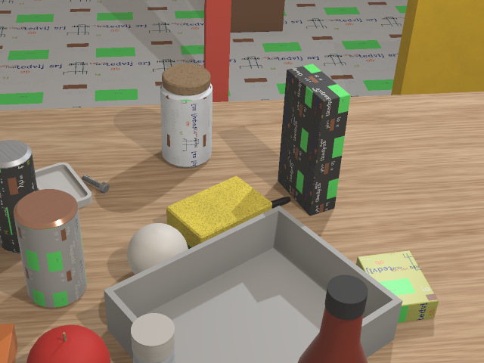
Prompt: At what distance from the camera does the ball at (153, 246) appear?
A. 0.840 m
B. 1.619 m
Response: A. 0.840 m

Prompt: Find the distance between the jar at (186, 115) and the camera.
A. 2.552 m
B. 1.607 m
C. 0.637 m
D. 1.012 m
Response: D. 1.012 m

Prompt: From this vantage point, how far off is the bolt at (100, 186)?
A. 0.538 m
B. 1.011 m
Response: B. 1.011 m

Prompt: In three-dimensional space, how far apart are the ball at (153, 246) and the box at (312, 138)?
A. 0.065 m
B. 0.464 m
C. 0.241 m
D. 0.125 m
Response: C. 0.241 m

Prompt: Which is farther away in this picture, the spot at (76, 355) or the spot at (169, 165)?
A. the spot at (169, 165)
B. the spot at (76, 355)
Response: A. the spot at (169, 165)

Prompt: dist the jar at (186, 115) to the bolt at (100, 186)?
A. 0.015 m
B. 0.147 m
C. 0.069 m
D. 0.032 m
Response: B. 0.147 m

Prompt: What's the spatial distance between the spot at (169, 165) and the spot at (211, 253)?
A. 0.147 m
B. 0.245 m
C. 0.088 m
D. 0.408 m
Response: B. 0.245 m

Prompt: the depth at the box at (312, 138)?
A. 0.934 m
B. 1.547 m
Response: A. 0.934 m

